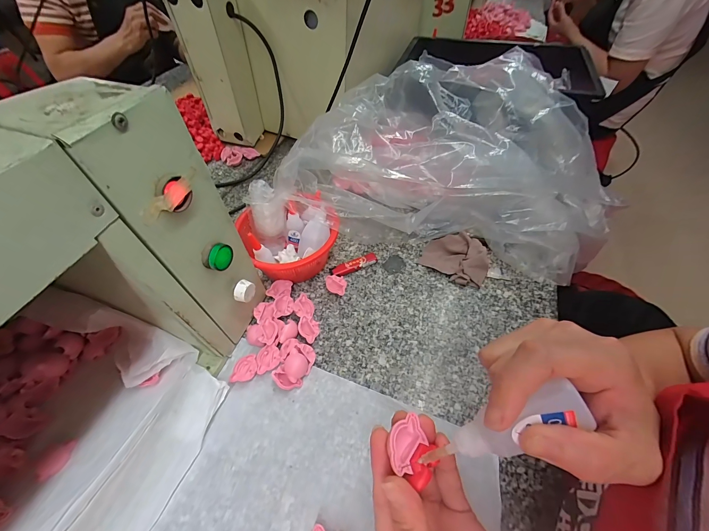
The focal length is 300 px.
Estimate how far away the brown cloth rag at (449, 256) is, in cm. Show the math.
Endpoints: (427, 243), (486, 275)
Physical span: about 10.2 cm
Span in the image = sqrt((486 - 427)^2 + (275 - 243)^2) = 67 px
Depth = focal length * physical span / span in the image = 300 * 10.2 / 67 = 45.7 cm
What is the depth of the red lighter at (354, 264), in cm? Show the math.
Endpoints: (331, 274), (376, 257)
Physical span: about 7.4 cm
Span in the image = sqrt((376 - 331)^2 + (274 - 257)^2) = 48 px
Depth = focal length * physical span / span in the image = 300 * 7.4 / 48 = 46.2 cm
